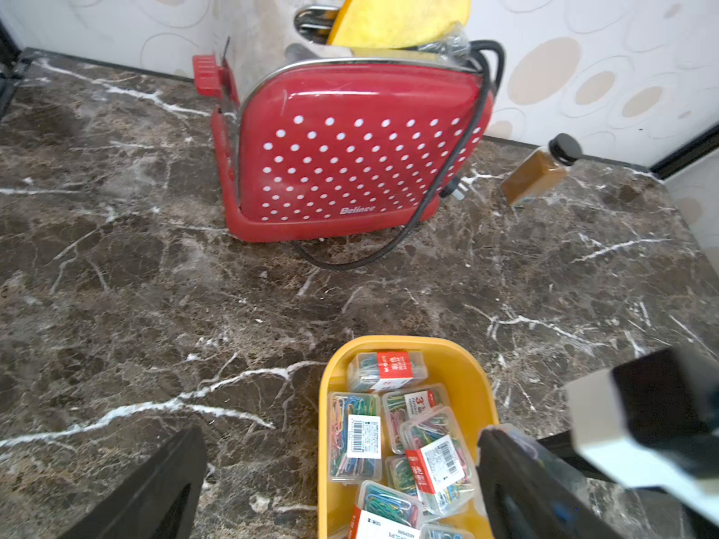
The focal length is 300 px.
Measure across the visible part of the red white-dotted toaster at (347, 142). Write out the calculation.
Real span: about 18.6 cm
Edges: (341, 47), (353, 233)
Apparent span = sqrt((353 - 341)^2 + (233 - 47)^2) = 186 px
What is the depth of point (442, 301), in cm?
38.9
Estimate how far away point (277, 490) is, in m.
0.266
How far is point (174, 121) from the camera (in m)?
0.394
